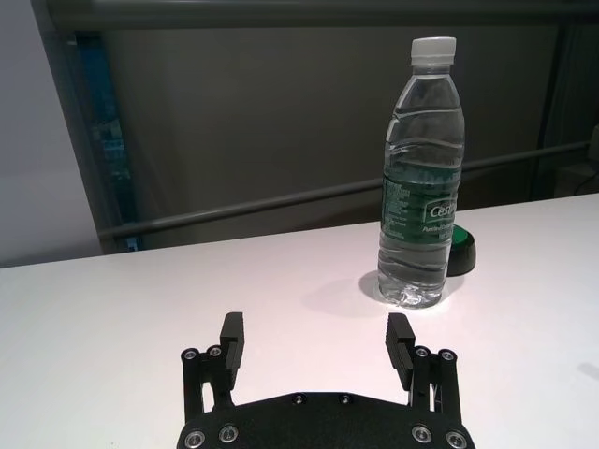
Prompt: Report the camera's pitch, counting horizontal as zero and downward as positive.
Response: 23 deg

